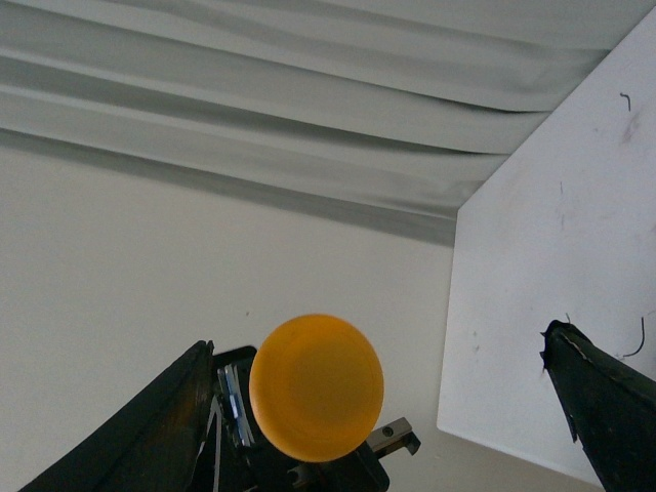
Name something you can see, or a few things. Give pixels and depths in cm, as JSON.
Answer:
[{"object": "cap", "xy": [316, 383], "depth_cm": 9.9}]

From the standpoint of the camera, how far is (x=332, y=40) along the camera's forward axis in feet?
1.663

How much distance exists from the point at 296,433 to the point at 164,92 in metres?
0.674

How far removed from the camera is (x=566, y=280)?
1.666 ft

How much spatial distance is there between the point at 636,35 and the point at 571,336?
0.538m

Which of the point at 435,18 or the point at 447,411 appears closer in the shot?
the point at 435,18

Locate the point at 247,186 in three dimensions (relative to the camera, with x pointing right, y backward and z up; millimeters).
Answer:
(-188, -944, 150)

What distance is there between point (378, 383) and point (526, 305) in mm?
563

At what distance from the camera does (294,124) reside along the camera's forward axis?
68.4cm

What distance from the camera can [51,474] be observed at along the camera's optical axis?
62 mm

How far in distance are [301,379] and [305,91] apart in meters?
0.566

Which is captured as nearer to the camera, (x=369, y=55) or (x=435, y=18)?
(x=435, y=18)

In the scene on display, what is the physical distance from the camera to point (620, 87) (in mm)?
467

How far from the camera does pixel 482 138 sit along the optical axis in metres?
0.679

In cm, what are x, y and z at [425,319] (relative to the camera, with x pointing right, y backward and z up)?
(21.4, -90.0, -15.0)

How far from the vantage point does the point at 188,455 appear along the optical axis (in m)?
0.086

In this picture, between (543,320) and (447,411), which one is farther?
(447,411)

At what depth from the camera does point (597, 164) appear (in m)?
0.486
